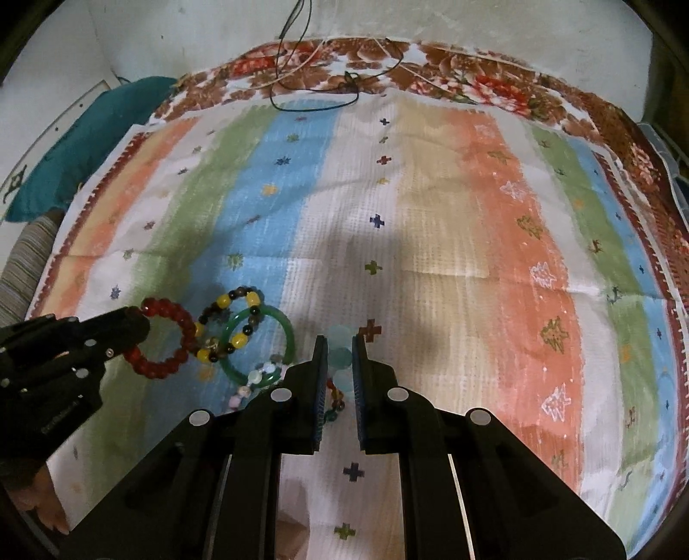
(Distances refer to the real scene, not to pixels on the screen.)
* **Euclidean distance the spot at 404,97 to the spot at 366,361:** 51.9 cm
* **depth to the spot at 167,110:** 52.9 cm
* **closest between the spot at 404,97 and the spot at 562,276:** the spot at 562,276
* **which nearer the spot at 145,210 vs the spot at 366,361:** the spot at 366,361
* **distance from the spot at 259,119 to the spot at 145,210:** 26.8 cm
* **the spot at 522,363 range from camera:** 18.9 cm
